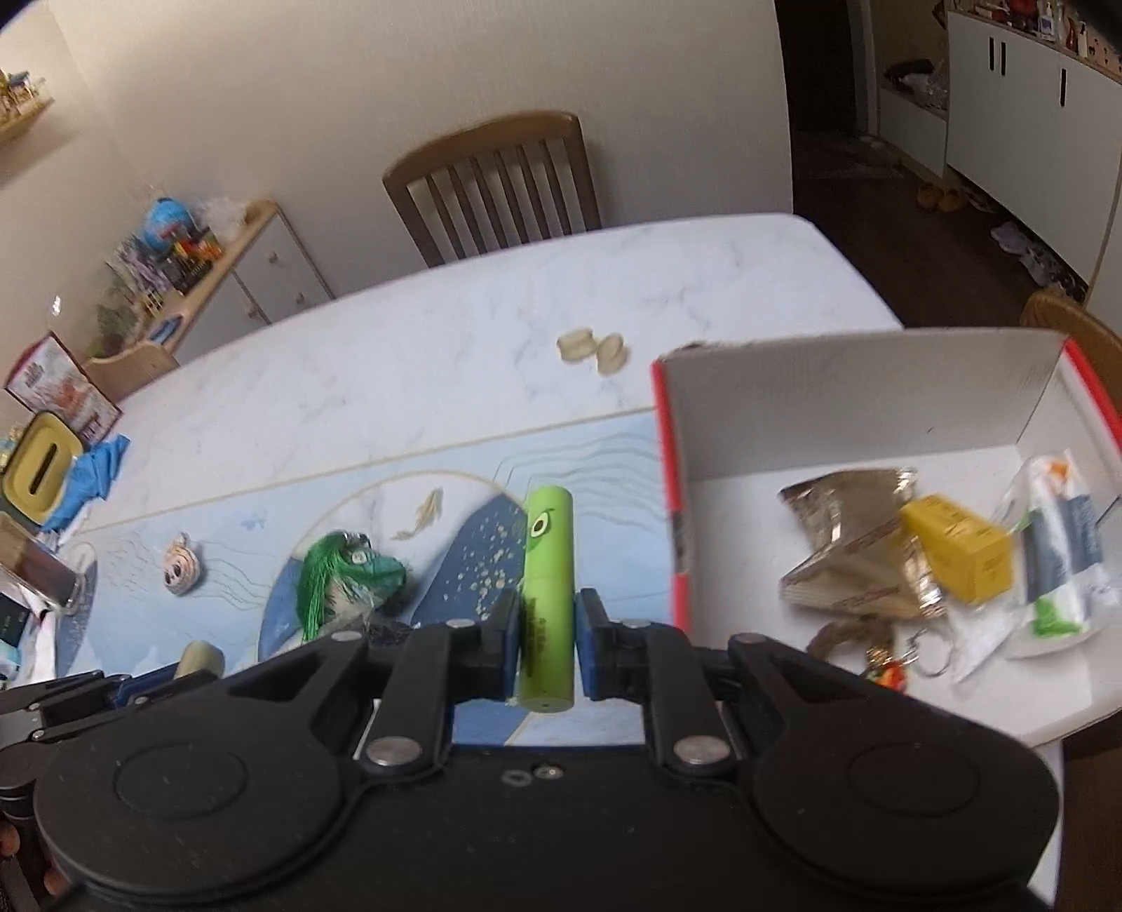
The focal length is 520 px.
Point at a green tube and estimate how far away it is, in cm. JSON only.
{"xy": [547, 577], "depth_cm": 13.6}
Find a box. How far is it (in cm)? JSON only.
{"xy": [754, 419], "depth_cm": 28.7}
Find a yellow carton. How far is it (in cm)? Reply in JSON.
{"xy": [968, 552], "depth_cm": 19.7}
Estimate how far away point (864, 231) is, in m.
1.63
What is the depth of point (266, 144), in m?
0.93
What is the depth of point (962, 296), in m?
1.32
